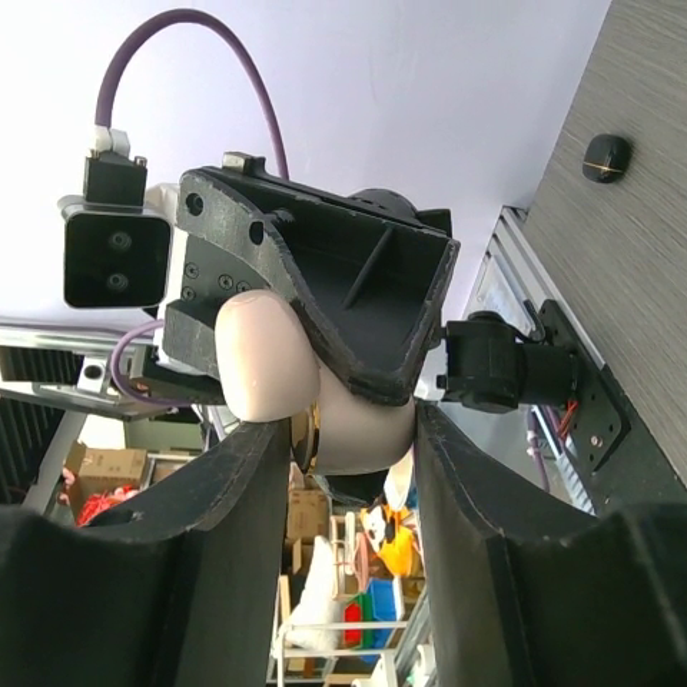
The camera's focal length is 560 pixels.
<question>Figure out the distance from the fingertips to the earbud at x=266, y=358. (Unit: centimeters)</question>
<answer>3.4</answer>
